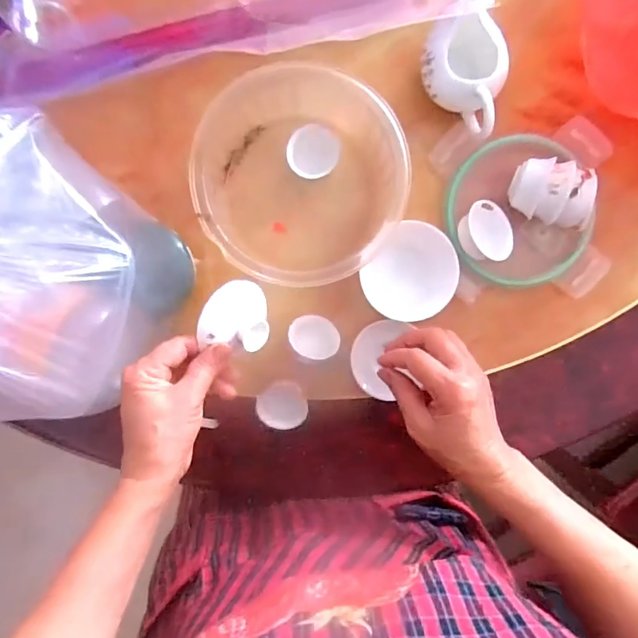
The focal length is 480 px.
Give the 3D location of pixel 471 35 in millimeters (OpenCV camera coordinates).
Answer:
(126, -234, 395)

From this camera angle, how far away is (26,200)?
12.43 inches

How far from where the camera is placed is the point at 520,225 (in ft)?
1.48

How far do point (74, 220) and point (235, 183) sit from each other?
0.513ft

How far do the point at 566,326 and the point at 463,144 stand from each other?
0.20 meters

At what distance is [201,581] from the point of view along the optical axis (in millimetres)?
379

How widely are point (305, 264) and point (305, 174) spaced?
0.08 metres

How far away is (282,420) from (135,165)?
264 mm

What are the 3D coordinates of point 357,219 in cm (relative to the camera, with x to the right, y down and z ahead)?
(3.7, -9.4, 45.4)

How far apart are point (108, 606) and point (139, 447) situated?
0.10 meters

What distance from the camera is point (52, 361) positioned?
324 mm

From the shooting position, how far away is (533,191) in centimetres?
41.0

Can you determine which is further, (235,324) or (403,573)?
(235,324)

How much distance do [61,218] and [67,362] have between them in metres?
0.10

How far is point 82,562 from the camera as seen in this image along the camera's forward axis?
29.9 centimetres

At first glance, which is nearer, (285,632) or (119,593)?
(285,632)

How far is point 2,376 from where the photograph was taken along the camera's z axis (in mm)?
308

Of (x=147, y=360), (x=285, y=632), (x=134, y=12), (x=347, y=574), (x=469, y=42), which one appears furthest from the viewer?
(x=134, y=12)

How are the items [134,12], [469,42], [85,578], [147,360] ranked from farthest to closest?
[134,12]
[469,42]
[147,360]
[85,578]

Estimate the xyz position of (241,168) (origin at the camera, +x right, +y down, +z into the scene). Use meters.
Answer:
(-0.072, -0.140, 0.444)

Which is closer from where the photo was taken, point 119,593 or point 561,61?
point 119,593

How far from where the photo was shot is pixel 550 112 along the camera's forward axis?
0.44 m

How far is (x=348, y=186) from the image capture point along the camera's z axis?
44.9 cm
